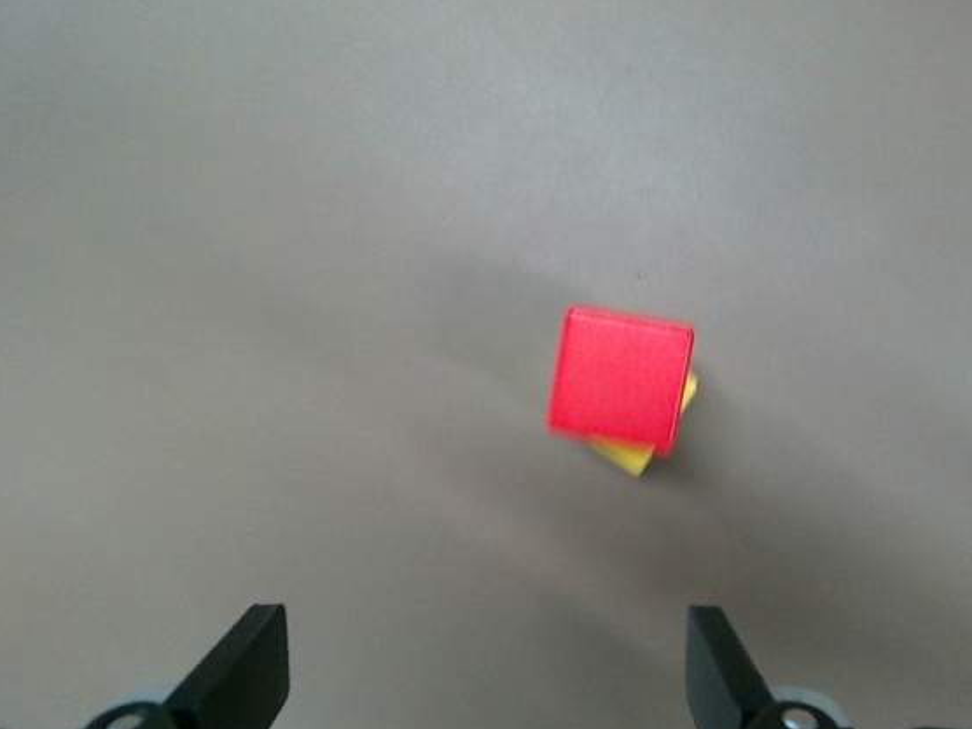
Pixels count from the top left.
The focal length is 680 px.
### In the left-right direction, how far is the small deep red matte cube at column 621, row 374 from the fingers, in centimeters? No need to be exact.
Probably 5 cm to the right.

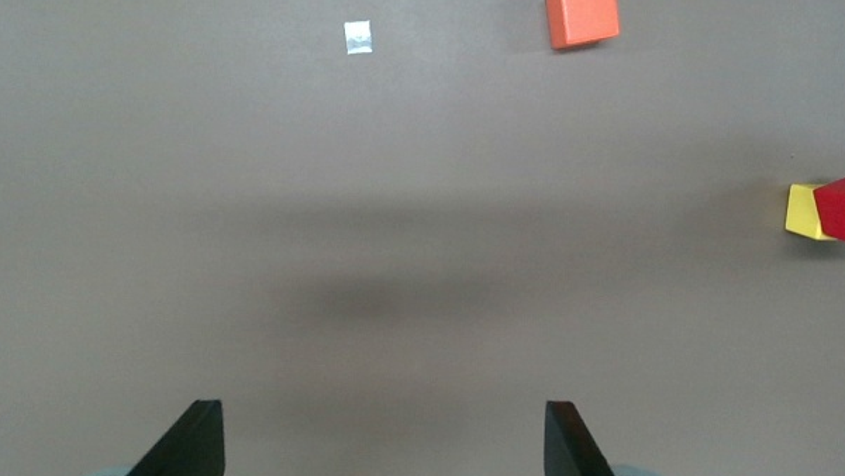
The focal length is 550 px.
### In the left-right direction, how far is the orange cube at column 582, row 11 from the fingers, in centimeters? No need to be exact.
Probably 16 cm to the right.

